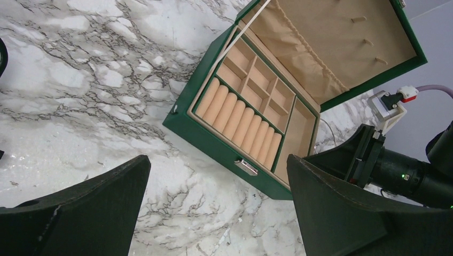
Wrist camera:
What is the camera-frame offset (left/right, up/down, forward/back) of the tiny stud at <360, 18> relative to the green jewelry box at <305, 52>?
(A) left 2.3 in, then down 1.1 in, then back 2.1 in
(B) right 2.3 in, then down 1.1 in, then back 2.1 in
(C) left 2.3 in, then up 1.1 in, then back 2.1 in
(D) right 2.3 in, then up 1.1 in, then back 2.1 in
Answer: D
Which side of the jaws is the box lid on in the picture, left or right?
(A) left
(B) right
Answer: B
Does pushing the gripper 5.2 in ahead make its fingertips overshoot the box lid?
(A) Yes
(B) No
Answer: B
